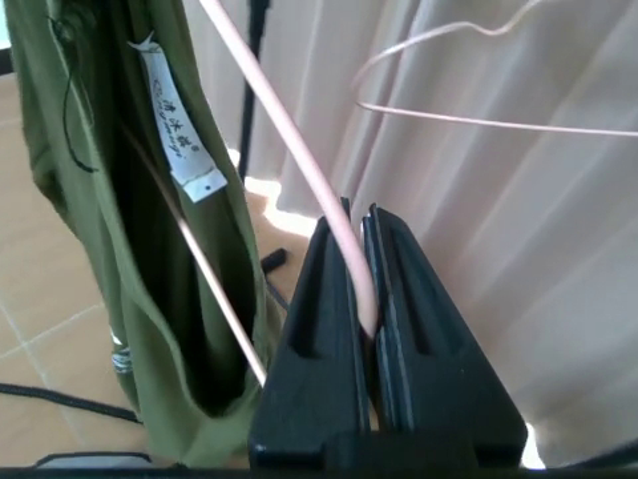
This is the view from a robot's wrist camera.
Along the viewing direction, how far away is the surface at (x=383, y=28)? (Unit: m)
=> 0.780 metres
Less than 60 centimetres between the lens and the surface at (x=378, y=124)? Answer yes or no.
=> no
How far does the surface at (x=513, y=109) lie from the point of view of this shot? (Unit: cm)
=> 67.9 centimetres
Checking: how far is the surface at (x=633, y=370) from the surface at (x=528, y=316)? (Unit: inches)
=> 7.6 inches
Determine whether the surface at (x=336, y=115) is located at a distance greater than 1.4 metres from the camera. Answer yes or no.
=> no
